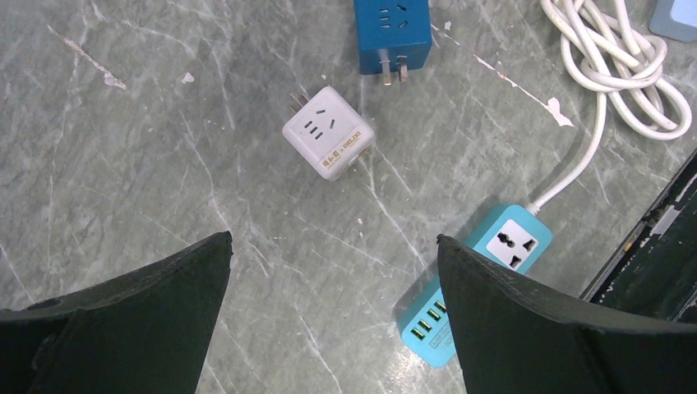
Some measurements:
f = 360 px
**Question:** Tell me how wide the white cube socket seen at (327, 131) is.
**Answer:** Just about 0.061 m.

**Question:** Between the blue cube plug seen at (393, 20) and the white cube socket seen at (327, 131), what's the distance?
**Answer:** Roughly 0.103 m.

